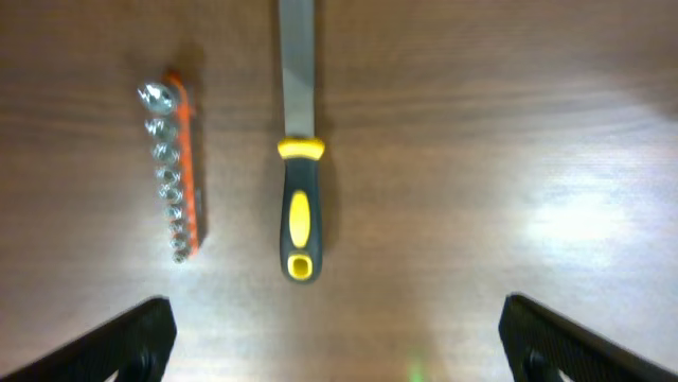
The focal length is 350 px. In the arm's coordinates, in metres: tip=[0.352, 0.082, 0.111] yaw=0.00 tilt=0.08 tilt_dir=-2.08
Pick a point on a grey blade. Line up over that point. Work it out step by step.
Grey blade: at (295, 74)
Spot straight below the gripper: (347, 145)
Error right in the image ≈ -0.028 m
Error up in the image ≈ 0.041 m
Image right, in the arm's axes = (cos(yaw), sin(yaw)) = (cos(0.00), sin(0.00)) = (1.000, 0.000)
Image up, in the arm's axes = (-sin(yaw), cos(yaw)) = (0.000, 1.000)
Move = error right · image right + error up · image up = -0.028 · (1.000, 0.000) + 0.041 · (0.000, 1.000) = (-0.028, 0.041) m
Goal = tip + move = (0.352, 0.082) + (-0.028, 0.041) = (0.324, 0.123) m
Distance to move = √((-0.028)² + 0.041²) = 0.050 m
Lined up already (within 0.02 m)? 0.050 ≥ 0.02, so no
